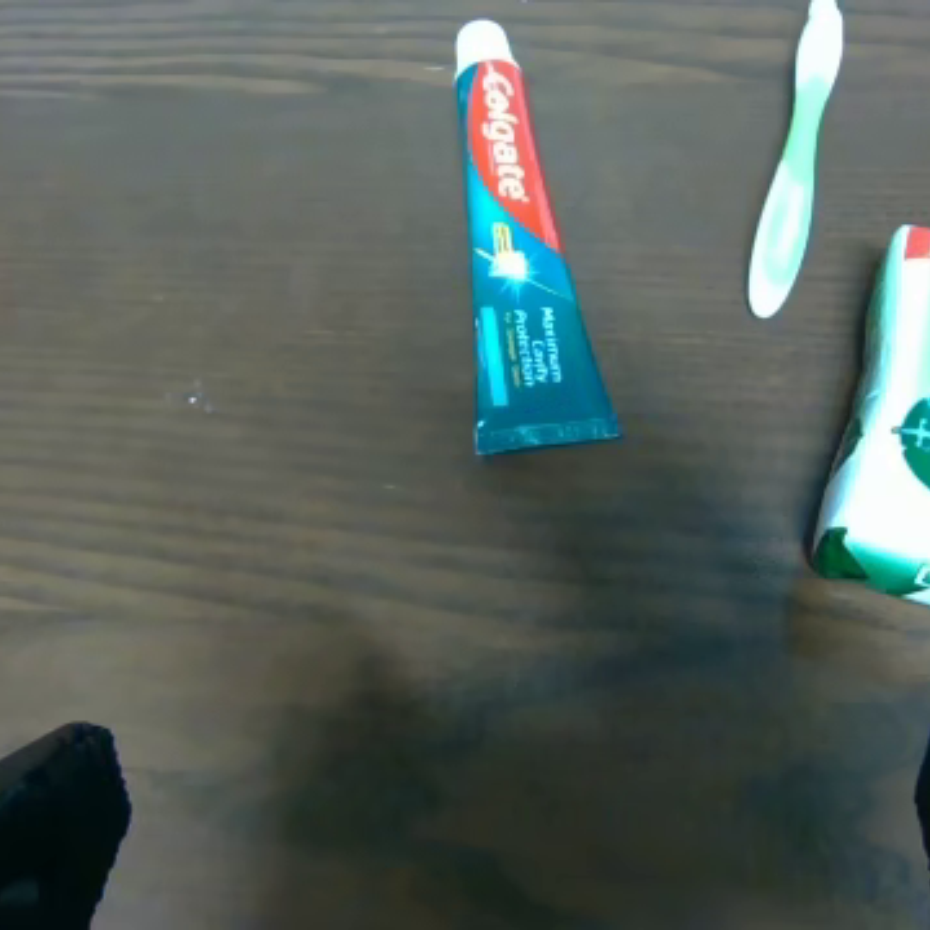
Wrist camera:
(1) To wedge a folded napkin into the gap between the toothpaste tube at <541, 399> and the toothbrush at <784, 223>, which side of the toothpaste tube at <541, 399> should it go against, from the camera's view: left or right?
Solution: right
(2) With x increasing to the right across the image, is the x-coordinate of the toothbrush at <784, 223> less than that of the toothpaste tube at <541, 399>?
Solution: no
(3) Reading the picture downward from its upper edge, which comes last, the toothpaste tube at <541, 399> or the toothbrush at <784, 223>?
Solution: the toothpaste tube
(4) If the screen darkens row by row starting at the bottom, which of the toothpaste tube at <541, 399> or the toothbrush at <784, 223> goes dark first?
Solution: the toothpaste tube
